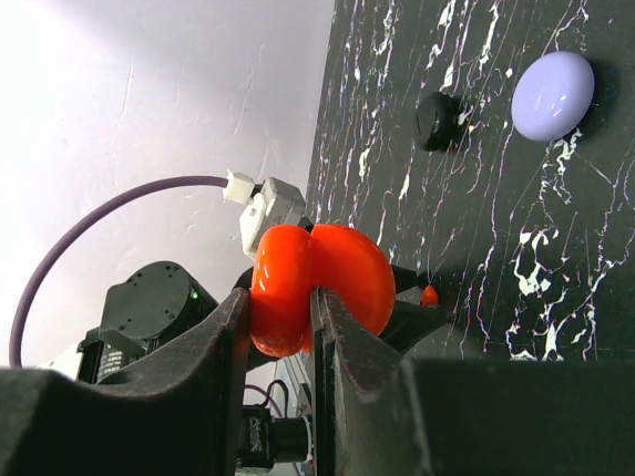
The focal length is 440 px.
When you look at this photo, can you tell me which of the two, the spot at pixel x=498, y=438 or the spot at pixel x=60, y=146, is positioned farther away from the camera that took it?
The spot at pixel x=60, y=146
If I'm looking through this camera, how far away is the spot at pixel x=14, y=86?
671 millimeters
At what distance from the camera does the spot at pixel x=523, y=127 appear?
261 millimeters
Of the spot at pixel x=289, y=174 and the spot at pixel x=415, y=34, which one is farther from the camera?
The spot at pixel x=289, y=174
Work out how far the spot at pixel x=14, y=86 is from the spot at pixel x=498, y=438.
845 millimeters
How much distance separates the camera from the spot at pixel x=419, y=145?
385 millimeters
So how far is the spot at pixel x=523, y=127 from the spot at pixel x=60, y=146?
716 millimeters
